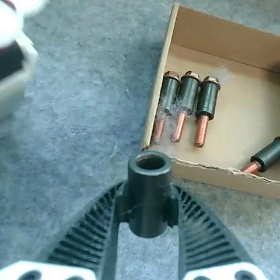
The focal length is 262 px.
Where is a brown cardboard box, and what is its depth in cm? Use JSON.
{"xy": [226, 43], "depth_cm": 28.3}
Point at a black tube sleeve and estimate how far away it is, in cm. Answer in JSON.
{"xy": [147, 221], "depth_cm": 11.5}
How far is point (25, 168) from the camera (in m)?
0.211
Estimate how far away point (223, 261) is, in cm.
8.0
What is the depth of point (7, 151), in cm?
21.3
